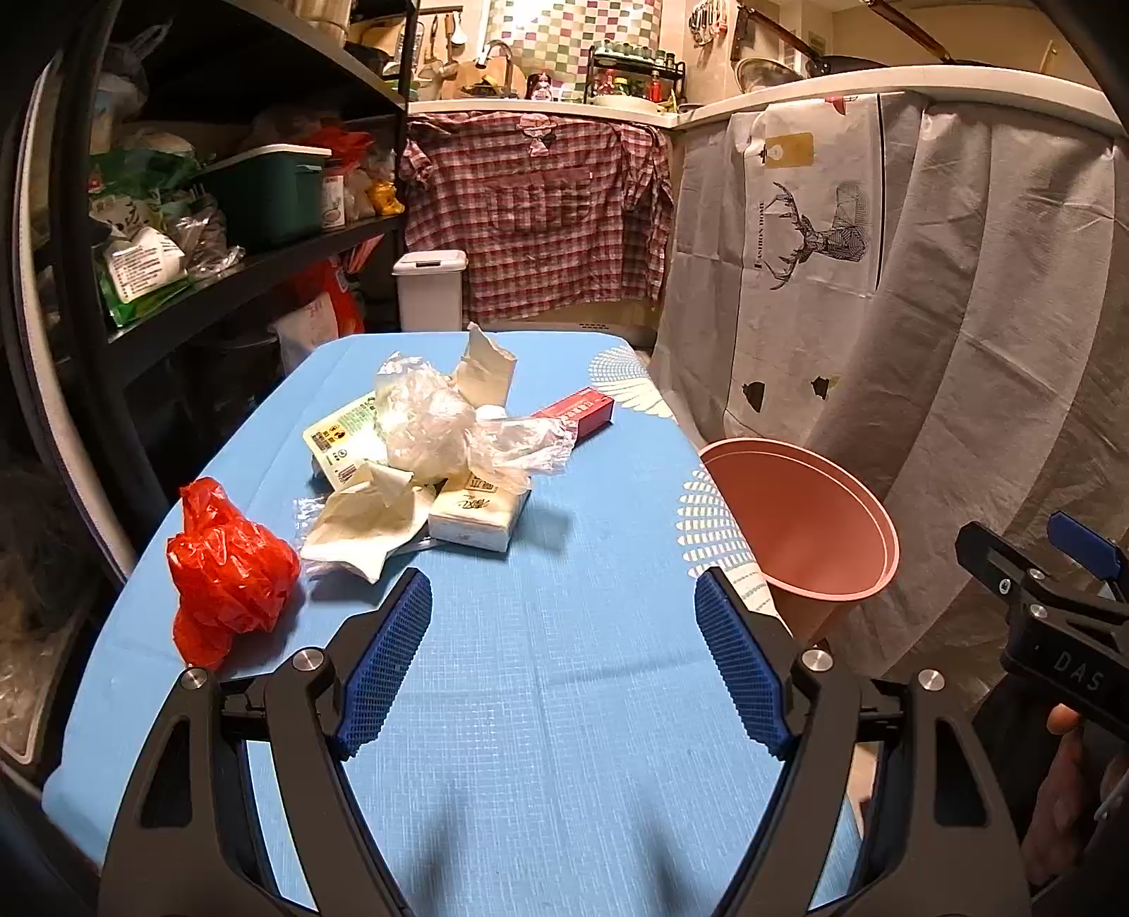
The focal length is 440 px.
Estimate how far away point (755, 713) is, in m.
0.070
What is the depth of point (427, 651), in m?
0.211
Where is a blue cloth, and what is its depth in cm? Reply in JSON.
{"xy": [562, 756], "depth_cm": 16.9}
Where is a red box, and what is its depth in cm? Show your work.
Location: (590, 409)
Edge pixels: (567, 396), (587, 435)
Apparent size = sqrt((587 - 567)**2 + (435 - 396)**2) = 44 px
True size ~ 4.2 cm
Depth = focal length * true size / apparent size = 440 * 4.2 / 44 = 42.0 cm
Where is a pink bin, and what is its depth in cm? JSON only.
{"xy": [820, 536], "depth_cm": 47.5}
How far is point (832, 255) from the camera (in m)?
0.497
